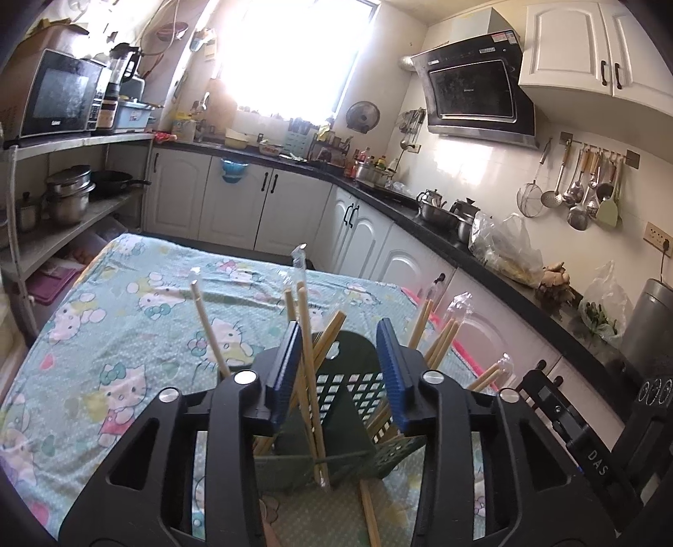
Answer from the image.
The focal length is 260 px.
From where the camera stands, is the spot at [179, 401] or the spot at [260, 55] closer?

The spot at [179, 401].

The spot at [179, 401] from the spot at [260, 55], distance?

247 cm.

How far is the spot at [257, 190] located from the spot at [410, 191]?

109 cm.

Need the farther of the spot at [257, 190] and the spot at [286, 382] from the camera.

The spot at [257, 190].

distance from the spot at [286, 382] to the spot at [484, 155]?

155 cm.

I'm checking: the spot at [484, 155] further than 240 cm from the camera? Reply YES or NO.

NO.

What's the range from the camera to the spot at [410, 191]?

181 cm.

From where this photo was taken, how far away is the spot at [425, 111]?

171 cm.

